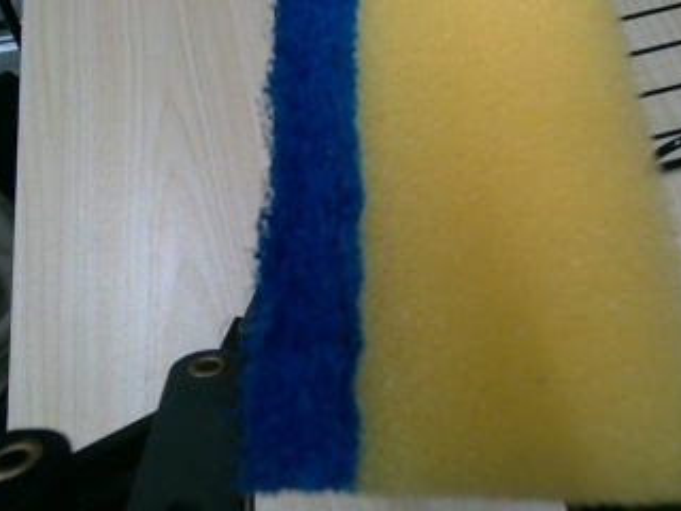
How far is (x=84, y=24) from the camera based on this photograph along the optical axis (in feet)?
0.771

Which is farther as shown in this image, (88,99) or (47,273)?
(88,99)

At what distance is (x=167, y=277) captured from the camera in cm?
18.2

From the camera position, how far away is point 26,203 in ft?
0.643

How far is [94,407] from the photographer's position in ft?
0.541

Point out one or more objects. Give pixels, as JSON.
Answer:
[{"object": "sponge", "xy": [484, 245]}]

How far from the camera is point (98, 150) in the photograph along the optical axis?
0.206m

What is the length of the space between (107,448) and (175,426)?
0.033 ft

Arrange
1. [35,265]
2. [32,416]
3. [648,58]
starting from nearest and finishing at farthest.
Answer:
[32,416] < [35,265] < [648,58]

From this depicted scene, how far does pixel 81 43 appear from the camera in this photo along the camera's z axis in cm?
23.0

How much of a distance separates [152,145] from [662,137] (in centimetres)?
22.4

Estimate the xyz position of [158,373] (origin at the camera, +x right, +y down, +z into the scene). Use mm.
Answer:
(-67, 43, 169)

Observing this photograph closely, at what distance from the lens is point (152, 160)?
20.3 centimetres

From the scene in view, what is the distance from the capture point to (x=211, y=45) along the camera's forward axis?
227mm

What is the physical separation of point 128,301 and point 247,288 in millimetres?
47

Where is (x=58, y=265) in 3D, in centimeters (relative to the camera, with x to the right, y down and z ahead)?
(-11.4, 0.4, 18.5)
